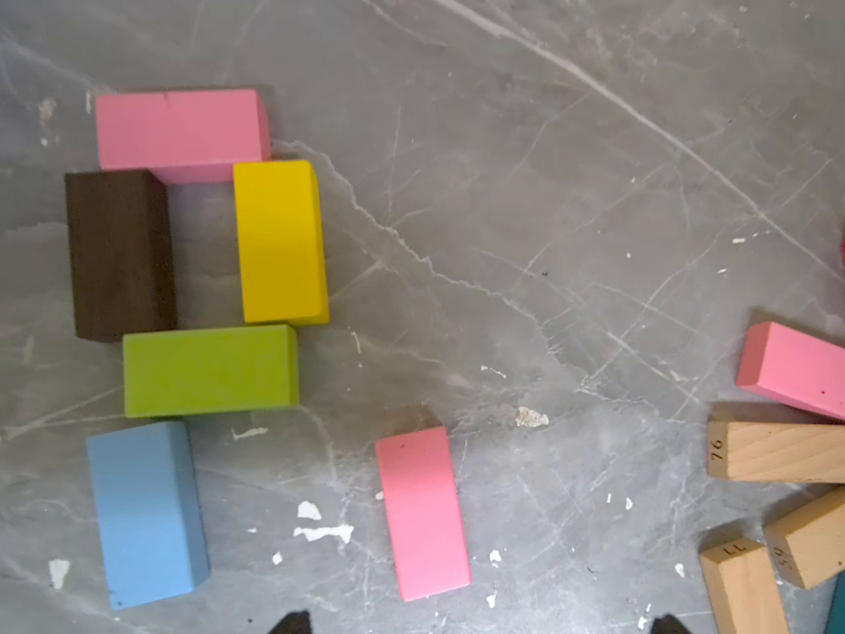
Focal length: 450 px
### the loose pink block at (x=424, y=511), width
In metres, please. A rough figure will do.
0.03 meters.

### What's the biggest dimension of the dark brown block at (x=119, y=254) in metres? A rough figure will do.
0.06 meters.

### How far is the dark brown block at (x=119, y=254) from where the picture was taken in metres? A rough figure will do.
0.17 meters.

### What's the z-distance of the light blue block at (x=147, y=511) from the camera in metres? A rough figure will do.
0.17 meters.

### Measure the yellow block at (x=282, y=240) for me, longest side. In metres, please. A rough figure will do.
0.06 meters.

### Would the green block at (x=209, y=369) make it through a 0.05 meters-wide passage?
Yes.

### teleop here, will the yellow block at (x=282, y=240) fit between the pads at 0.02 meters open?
No.

